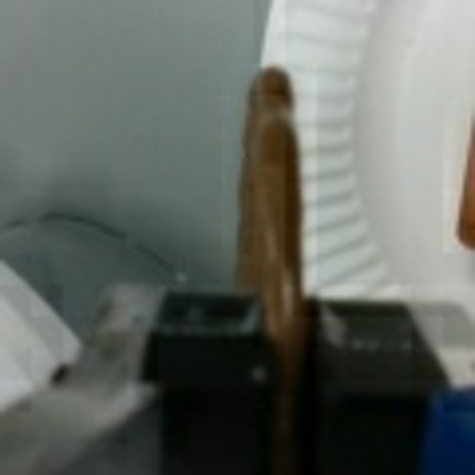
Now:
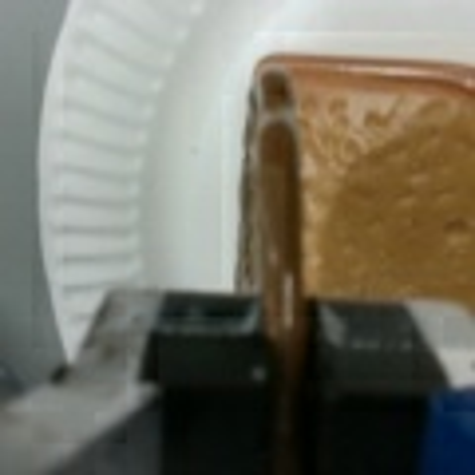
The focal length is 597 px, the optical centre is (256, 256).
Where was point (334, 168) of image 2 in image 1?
out of view
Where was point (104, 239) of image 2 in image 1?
[320, 134]
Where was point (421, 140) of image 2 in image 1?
out of view
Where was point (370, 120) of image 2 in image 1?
out of view
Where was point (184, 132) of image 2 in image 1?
[403, 25]
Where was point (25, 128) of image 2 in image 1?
[225, 50]
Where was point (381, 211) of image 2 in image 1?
out of view
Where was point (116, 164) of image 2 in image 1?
[336, 60]
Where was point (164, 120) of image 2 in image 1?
[385, 15]
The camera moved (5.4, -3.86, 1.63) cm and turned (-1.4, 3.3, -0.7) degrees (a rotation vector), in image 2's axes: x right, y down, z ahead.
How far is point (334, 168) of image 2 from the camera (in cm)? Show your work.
Match in image 1: out of view, so can't triangulate
Estimated depth ≈ 13.2 cm
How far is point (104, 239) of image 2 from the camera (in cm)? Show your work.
Match in image 1: (320, 134)
Lens distortion: small
Corrected for the turn = (320, 134) rotated by (1.4, -3.3, 0.7) degrees = (287, 120)
Parallax in x = 287 - 104 = 183 px
Pixels from centre = 287 - 256 = 31 px
Depth = (focal length × move right - pixels from centre × move ahead) / parallax = (597 × 5.4 - 31 × 1.63) / 183 = (3223.8 - 50.53) / 183 = 3173.27 / 183 = 17.3 cm
